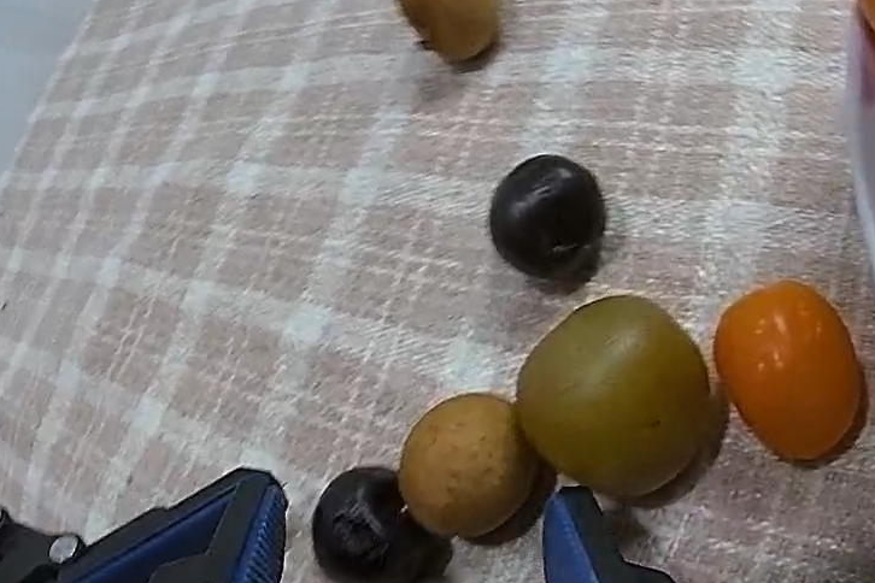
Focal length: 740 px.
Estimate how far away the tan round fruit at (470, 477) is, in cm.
13.5
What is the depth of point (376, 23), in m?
0.214
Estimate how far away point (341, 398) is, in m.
0.173
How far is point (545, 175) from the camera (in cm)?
14.0
